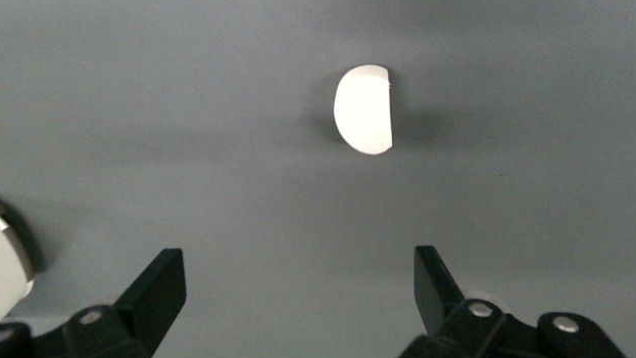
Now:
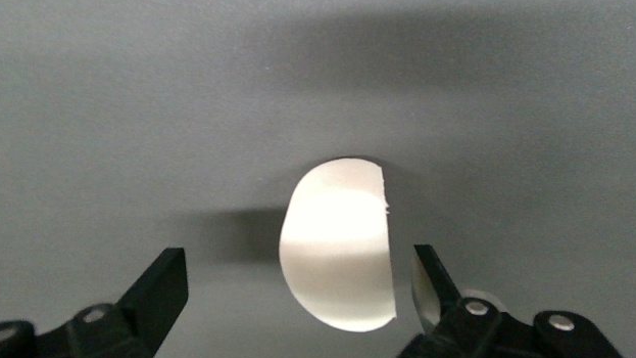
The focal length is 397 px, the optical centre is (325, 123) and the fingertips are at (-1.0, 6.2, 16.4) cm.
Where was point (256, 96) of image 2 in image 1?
[322, 31]
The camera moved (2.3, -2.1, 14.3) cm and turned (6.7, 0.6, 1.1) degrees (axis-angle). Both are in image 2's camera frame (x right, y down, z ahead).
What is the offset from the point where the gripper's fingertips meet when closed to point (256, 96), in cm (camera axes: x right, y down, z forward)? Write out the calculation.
Same point in image 1: (322, 31)
Lens distortion: small
Without the rotation = (322, 31) rotated by (-6.7, -0.6, -1.1) degrees = (317, 79)
Parallax in x = 317 - 256 = 61 px
Pixels from centre = 317 - 325 = -8 px
Depth = (focal length × move right - pixels from centre × move ahead) / parallax = (397 × 2.3 - (-8) × 14.3) / 61 = (913.1 - (-114.4)) / 61 = 1027.5 / 61 = 16.8 cm
Right of the camera = (x - centre x) × depth / focal length = (256 - 325) × 16.8 / 397 = -2.9 cm
Down from the camera = (y - centre y) × depth / focal length = (96 - 123) × 16.8 / 397 = -1.1 cm
From the fingertips = (right, down, depth) - fingertips = (-2.9, -1.1, 16.8) - (-1.0, 6.2, 16.4) = (-1.9, -7.3, 0.4) cm
Between the fingers? no
